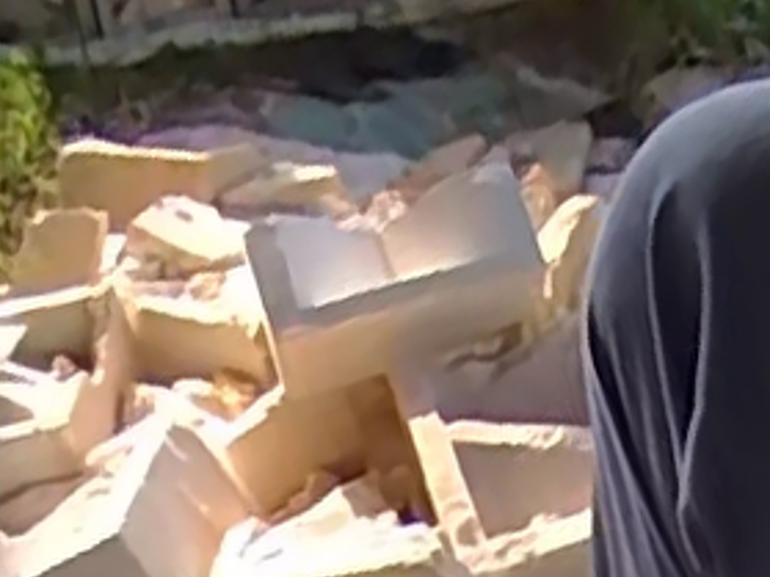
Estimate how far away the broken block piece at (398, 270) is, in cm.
114.5
